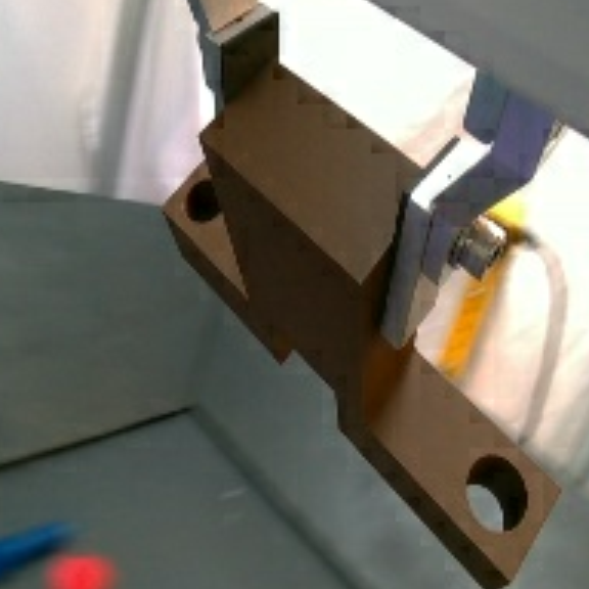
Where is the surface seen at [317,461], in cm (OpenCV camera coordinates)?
(2.6, 14.4, 54.6)

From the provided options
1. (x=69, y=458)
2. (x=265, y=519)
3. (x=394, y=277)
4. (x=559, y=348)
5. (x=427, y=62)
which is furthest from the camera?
(x=427, y=62)

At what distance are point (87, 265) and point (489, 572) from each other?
0.482 m

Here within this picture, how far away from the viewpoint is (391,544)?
0.490 m

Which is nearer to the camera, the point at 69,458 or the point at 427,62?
the point at 69,458

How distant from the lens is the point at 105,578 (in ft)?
1.252

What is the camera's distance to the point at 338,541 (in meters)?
0.501

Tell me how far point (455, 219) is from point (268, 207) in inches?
1.97

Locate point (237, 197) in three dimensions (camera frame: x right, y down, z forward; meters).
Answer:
(-0.017, -0.022, 0.145)

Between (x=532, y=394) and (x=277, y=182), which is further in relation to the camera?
(x=532, y=394)

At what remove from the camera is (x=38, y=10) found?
80.3cm

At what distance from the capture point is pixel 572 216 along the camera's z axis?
572mm

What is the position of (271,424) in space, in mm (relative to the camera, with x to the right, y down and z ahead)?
(-28, 119, 578)

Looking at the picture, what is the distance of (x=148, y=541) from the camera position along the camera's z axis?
42.7 centimetres

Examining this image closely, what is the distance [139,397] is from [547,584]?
452 millimetres

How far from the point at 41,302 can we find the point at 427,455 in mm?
435

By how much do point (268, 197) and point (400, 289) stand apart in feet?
0.128

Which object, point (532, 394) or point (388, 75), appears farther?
point (388, 75)

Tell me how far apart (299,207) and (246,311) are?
0.300ft

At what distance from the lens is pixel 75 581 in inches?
9.82

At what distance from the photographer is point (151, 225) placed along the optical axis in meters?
0.610

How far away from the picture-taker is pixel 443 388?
179 millimetres

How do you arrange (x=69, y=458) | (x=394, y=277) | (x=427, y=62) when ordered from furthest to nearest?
1. (x=427, y=62)
2. (x=69, y=458)
3. (x=394, y=277)
